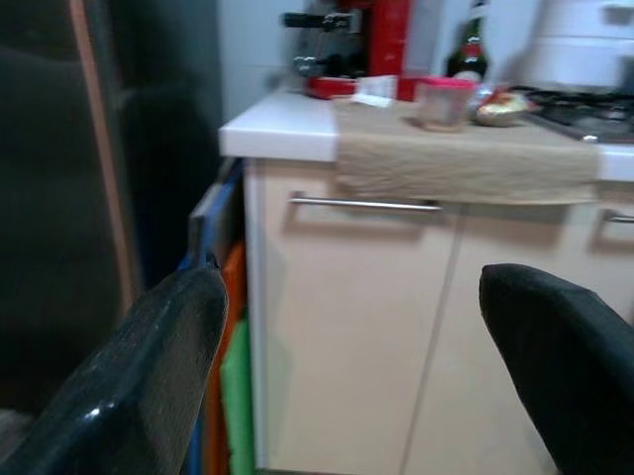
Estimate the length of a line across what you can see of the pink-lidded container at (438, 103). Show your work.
True size ~ 7.0 cm
Edge pixels: (416, 100), (467, 107)
Size in the image = sqrt((467 - 416)**2 + (107 - 100)**2) = 51 px
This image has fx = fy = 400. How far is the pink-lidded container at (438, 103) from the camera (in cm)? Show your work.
Distance from the camera = focal length * true size / size in the image = 400 * 7.0 / 51 = 54.9 cm
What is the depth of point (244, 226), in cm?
64.2
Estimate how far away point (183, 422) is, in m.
0.07
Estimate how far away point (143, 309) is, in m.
0.07
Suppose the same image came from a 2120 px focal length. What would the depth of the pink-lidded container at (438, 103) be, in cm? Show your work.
Distance from the camera = focal length * true size / size in the image = 2120 * 7.0 / 51 = 291.0 cm
